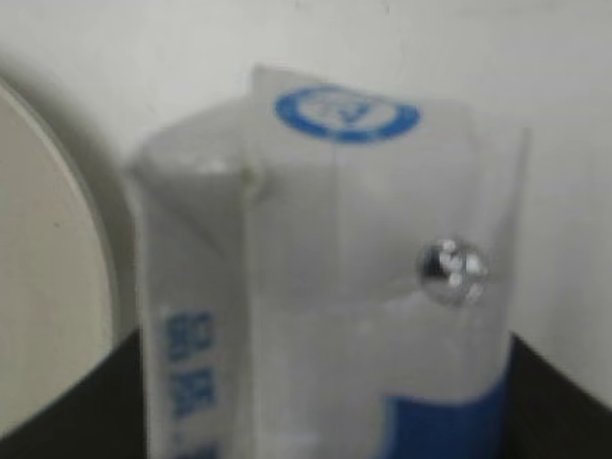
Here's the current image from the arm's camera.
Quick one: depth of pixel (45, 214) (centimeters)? 20.6 cm
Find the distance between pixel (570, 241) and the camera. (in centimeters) 20.1 cm
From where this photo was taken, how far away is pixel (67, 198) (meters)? 0.204 m
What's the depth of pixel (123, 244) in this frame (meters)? 0.212 m
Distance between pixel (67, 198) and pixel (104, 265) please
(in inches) 0.9 in
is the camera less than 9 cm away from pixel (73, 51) No
